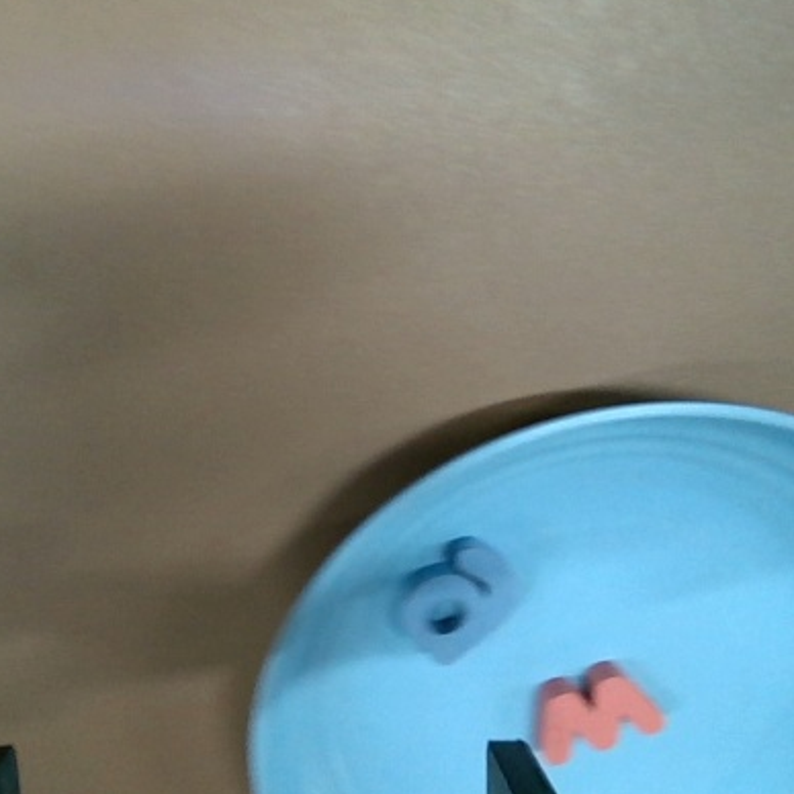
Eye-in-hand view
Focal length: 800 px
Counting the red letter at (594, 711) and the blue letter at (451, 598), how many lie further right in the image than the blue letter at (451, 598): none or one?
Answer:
one
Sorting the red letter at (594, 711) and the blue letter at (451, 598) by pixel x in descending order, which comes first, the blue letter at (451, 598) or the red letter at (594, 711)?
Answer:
the red letter
